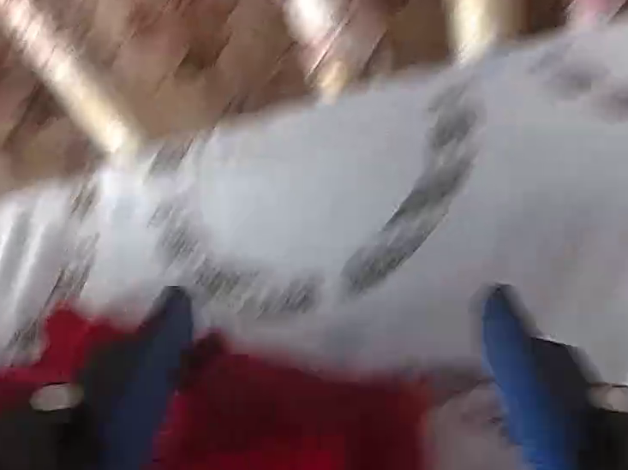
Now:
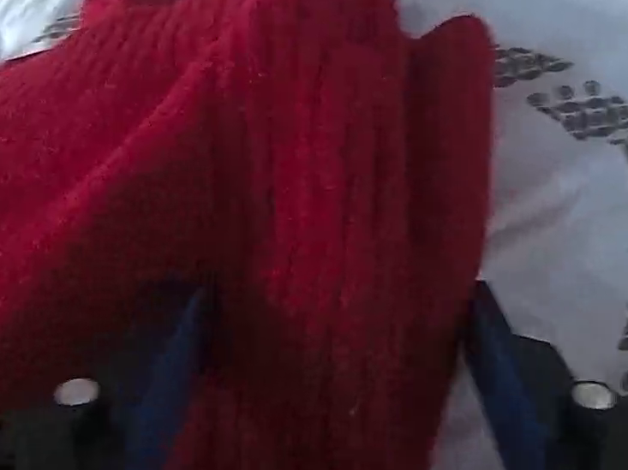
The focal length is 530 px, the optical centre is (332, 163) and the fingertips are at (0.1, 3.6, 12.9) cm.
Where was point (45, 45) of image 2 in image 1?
[22, 354]
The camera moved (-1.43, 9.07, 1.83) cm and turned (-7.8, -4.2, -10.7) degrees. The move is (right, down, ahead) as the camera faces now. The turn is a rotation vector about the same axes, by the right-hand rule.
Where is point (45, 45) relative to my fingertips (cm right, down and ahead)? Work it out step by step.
In image 1: (22, 354)
Lens distortion: too large to triangulate
Estimated depth ≈ 22.0 cm
Right of the camera ≈ -13.5 cm
Down from the camera ≈ -5.6 cm
Offset = (right, down, depth) − fingertips = (-13.5, -5.6, 22.0) − (0.1, 3.6, 12.9) = (-13.6, -9.2, 9.1) cm
Between the fingers? no
